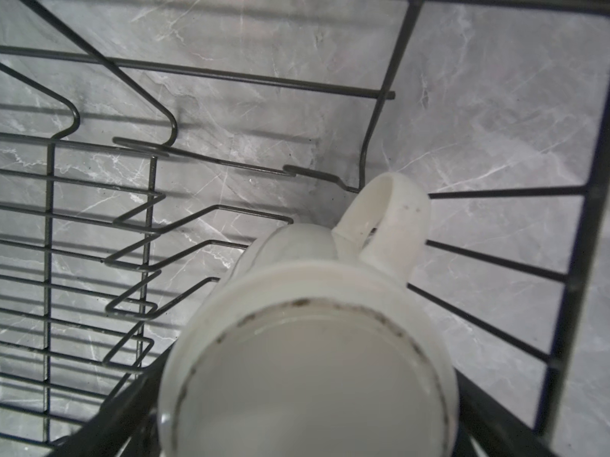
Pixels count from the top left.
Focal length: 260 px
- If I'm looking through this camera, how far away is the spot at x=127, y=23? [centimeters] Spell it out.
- Eighteen centimetres
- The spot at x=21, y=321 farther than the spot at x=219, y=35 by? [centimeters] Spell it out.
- Three centimetres
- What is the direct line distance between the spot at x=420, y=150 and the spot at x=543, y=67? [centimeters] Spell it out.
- Ten centimetres
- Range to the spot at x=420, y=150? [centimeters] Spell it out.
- Nineteen centimetres
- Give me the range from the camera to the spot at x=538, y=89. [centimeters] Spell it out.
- Eighteen centimetres
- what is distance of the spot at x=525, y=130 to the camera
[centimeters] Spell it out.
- Eighteen centimetres
